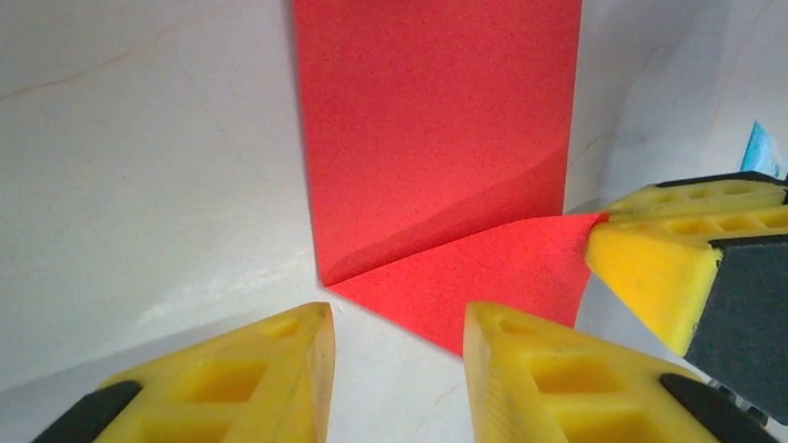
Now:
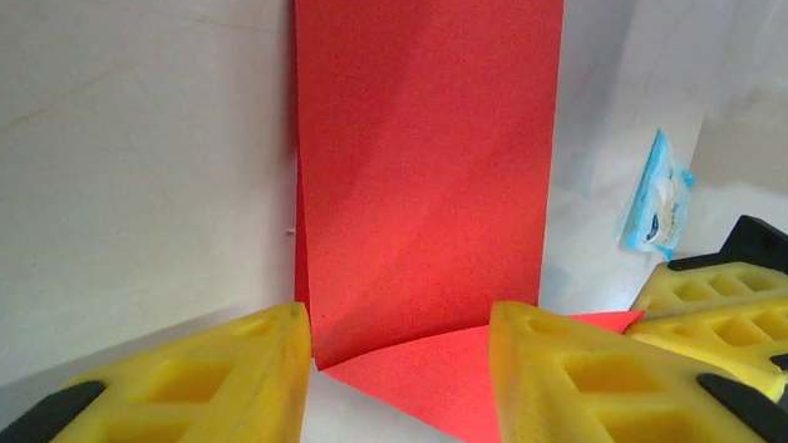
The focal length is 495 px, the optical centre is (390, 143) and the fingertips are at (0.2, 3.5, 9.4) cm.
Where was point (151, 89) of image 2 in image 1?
[209, 42]
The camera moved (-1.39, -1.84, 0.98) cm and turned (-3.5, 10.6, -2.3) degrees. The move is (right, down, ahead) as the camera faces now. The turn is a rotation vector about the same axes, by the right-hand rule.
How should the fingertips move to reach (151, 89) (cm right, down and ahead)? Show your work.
Same point in image 1: (209, 42)
Lens distortion: small
With the camera's turn undone = (209, 42) rotated by (3.5, -10.6, 2.3) degrees = (98, -11)
Disparity in y = -11 - 89 = -100 px
Pixels from centre = -11 - 143 = -154 px
Depth = (focal length × move down - pixels from centre × move ahead) / disparity = (495 × (-1.84) - (-154) × 0.98) / (-100) = (-910.8 - (-150.92)) / (-100) = -759.88 / (-100) = 7.6 cm
Right of the camera = (x - centre x) × depth / focal length = (151 - 390) × 7.6 / 495 = -3.7 cm
Down from the camera = (y - centre y) × depth / focal length = (89 - 143) × 7.6 / 495 = -0.8 cm
From the fingertips = (right, down, depth) - fingertips = (-3.7, -0.8, 7.6) - (0.2, 3.5, 9.4) = (-3.9, -4.3, -1.8) cm
If I closed now, would that point be between the fingertips? no
